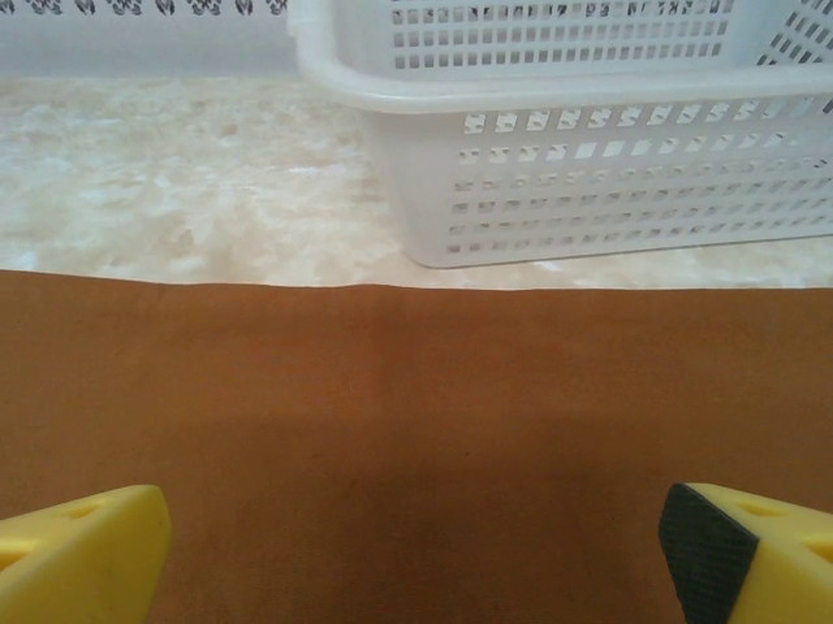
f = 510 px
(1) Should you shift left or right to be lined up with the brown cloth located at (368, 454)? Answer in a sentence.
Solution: The lateral correction needed for the brown cloth located at (368, 454) is to the left.
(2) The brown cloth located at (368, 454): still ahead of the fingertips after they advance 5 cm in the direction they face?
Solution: Yes
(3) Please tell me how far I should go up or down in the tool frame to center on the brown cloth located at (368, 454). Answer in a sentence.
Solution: The up/down offset of the brown cloth located at (368, 454) from the tool axis, in the tool frame, is 5.1 cm down.
